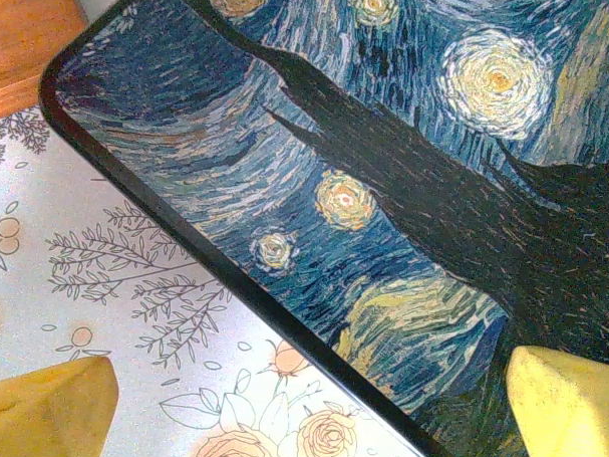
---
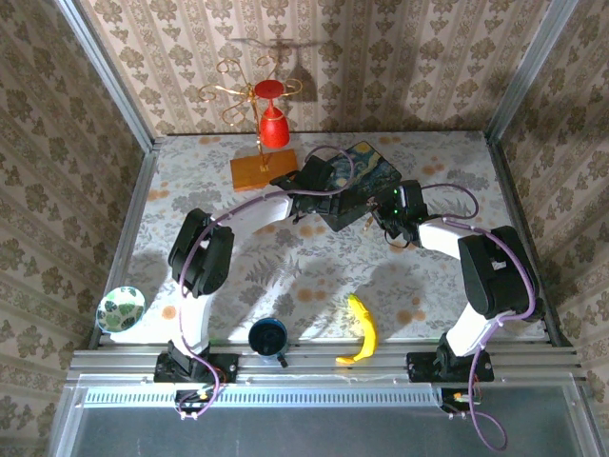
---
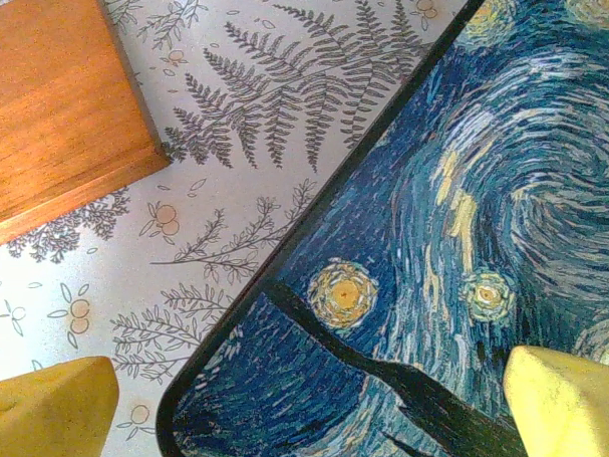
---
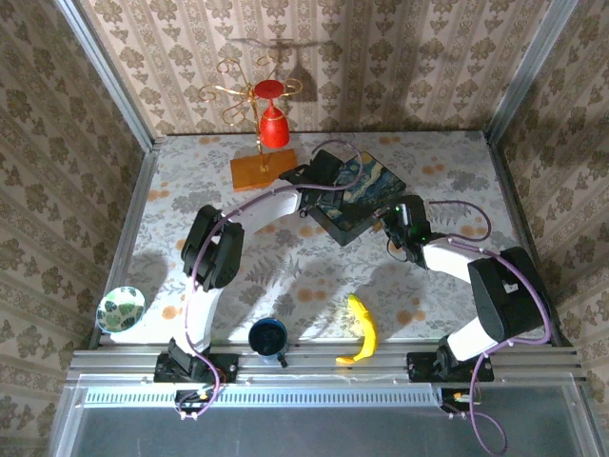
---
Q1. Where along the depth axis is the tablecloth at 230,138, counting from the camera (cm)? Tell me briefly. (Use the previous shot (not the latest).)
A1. I'd estimate 20.4 centimetres.

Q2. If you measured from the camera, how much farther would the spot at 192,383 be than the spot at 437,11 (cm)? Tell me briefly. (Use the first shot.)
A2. by 5.9 centimetres

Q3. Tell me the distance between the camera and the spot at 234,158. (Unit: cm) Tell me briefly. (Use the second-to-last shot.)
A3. Somewhere near 20.1 centimetres.

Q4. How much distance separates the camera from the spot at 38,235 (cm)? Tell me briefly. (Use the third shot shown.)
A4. Close to 20.0 centimetres.

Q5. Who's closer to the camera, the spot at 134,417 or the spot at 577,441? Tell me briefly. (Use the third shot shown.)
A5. The spot at 577,441, by the look of it.

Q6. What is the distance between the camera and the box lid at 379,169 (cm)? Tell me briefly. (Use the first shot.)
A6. Roughly 9.9 centimetres from the viewpoint.

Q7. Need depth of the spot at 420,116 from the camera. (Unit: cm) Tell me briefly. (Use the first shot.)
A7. 10.3 centimetres, roughly.

